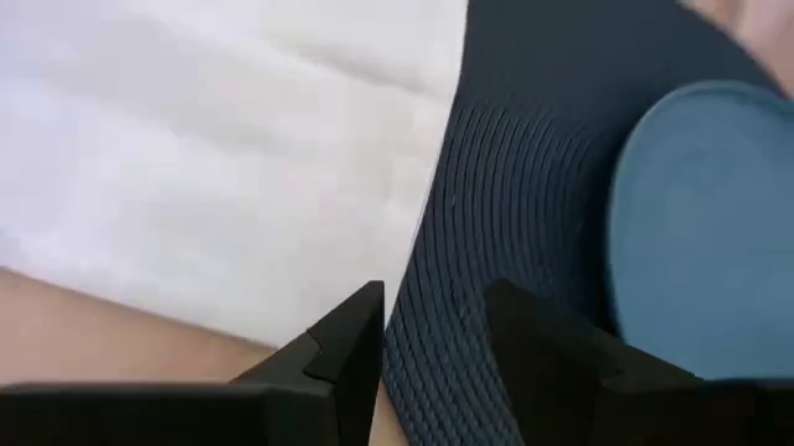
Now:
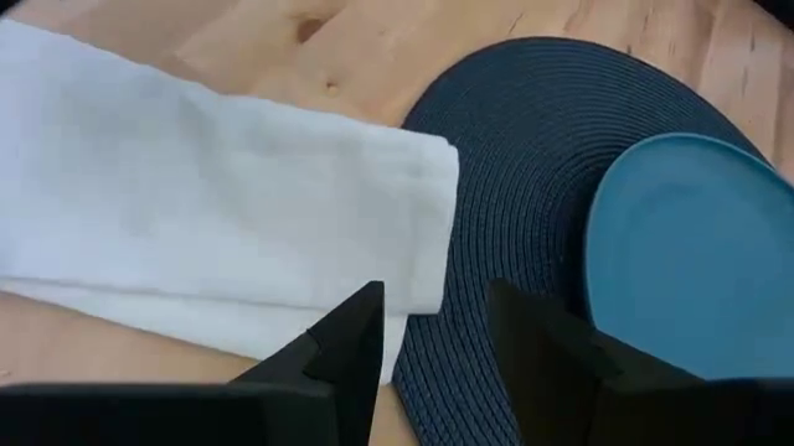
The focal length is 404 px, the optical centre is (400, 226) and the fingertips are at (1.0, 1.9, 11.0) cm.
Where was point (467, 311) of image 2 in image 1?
[468, 286]
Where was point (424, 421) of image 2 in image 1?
[415, 416]
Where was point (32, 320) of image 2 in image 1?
out of view
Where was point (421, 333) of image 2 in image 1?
[413, 313]
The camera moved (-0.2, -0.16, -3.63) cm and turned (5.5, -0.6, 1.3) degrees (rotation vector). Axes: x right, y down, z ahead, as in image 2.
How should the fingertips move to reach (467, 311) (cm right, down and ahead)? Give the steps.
In image 1: (468, 286)
Lens distortion: small
With the camera's turn undone = (468, 286) rotated by (-5.5, 0.6, -1.3) degrees = (476, 325)
Parallax in y = 325 - 311 = 14 px
Pixels from centre = 325 - 226 = 99 px
Depth = (focal length · move down - pixels from centre · move ahead) / parallax = (404 · (-0.16) - 99 · (-3.63)) / 14 = (-64.64 - (-359.37)) / 14 = 294.73 / 14 = 21.1 cm
Right of the camera = (x - centre x) · depth / focal length = (467 - 400) · 21.1 / 404 = 3.5 cm
Down from the camera = (y - centre y) · depth / focal length = (311 - 226) · 21.1 / 404 = 4.4 cm
From the fingertips = (right, down, depth) - fingertips = (3.5, 4.4, 21.1) - (1.0, 1.9, 11.0) = (2.5, 2.5, 10.1) cm
Is that point where the fingertips would close? no
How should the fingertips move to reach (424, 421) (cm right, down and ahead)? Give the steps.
In image 1: (415, 416)
Lens distortion: small
With the camera's turn undone = (415, 416) rotated by (-5.5, 0.6, -1.3) degrees = (425, 465)
Parallax in y = 465 - 421 = 44 px
Pixels from centre = 465 - 226 = 239 px
Depth = (focal length · move down - pixels from centre · move ahead) / parallax = (404 · (-0.16) - 239 · (-3.63)) / 44 = (-64.64 - (-867.57)) / 44 = 802.93 / 44 = 18.2 cm
Right of the camera = (x - centre x) · depth / focal length = (424 - 400) · 18.2 / 404 = 1.1 cm
Down from the camera = (y - centre y) · depth / focal length = (421 - 226) · 18.2 / 404 = 8.8 cm
From the fingertips = (right, down, depth) - fingertips = (1.1, 8.8, 18.2) - (1.0, 1.9, 11.0) = (0.1, 6.9, 7.2) cm
Is that point where the fingertips would close? no
